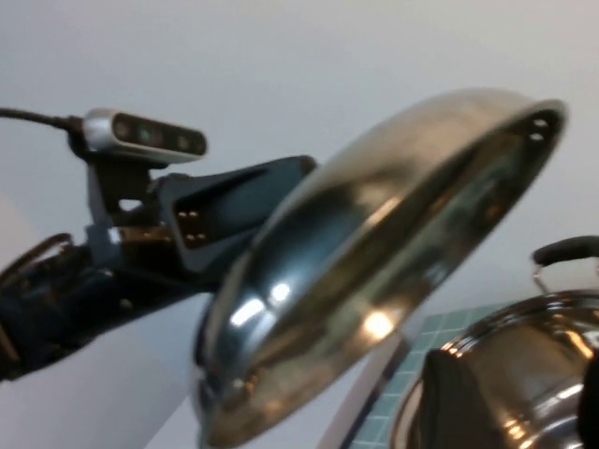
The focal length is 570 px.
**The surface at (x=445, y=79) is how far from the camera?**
~24.3 in

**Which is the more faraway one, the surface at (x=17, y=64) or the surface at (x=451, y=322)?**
The surface at (x=17, y=64)

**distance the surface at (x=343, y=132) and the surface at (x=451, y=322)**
~12.6 in

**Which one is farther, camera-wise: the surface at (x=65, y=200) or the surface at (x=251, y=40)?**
The surface at (x=65, y=200)

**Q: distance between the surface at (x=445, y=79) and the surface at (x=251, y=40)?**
~10.0 in

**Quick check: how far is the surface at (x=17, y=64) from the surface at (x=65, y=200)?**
~10.5 in

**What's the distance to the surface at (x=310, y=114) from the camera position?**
~29.5 in

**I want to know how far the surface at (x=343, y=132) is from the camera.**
~29.1 in

